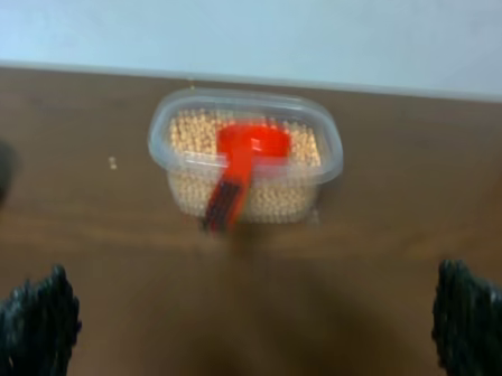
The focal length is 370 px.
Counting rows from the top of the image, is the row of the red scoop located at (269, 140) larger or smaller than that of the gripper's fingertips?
smaller
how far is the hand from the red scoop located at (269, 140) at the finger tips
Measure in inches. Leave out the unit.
9.0
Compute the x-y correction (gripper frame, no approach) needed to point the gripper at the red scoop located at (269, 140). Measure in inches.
right 0.7, down 1.3
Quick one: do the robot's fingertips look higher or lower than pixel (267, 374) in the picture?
higher
